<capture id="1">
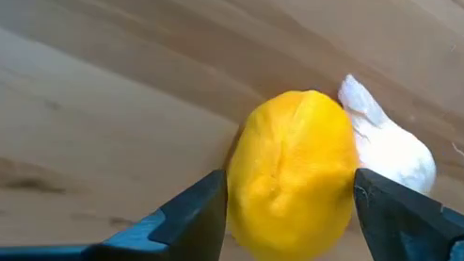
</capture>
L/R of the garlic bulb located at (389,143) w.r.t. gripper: Right.
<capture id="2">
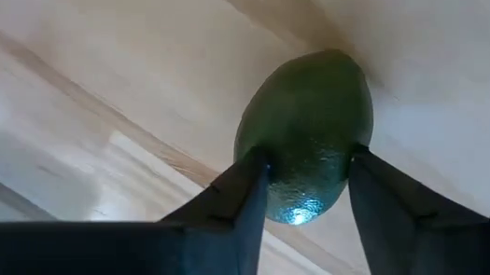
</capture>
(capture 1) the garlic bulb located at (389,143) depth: 0.13 m.
